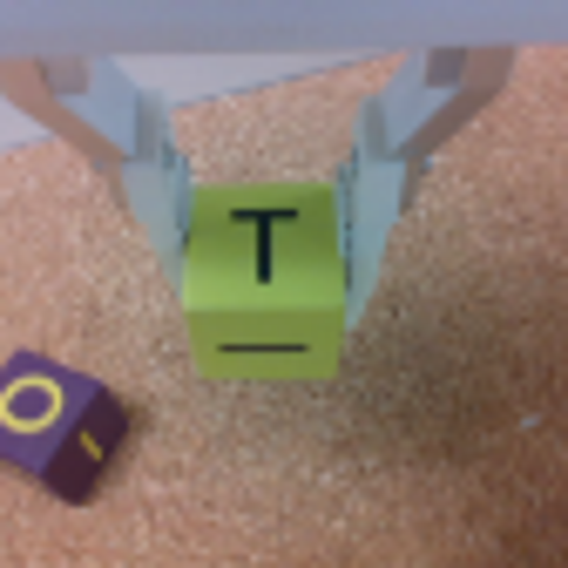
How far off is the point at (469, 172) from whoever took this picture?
The camera sees the point at (469, 172) at a depth of 32.1 cm.

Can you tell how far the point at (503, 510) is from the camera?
The distance from the camera to the point at (503, 510) is 23.5 cm.

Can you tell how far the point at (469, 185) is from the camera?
The distance from the camera to the point at (469, 185) is 31.6 cm.

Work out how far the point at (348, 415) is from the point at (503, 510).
The vector from the point at (348, 415) to the point at (503, 510) has a length of 6.0 cm.

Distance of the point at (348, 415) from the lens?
Looking through the camera, the point at (348, 415) is about 25.7 cm away.

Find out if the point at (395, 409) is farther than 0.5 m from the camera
No.

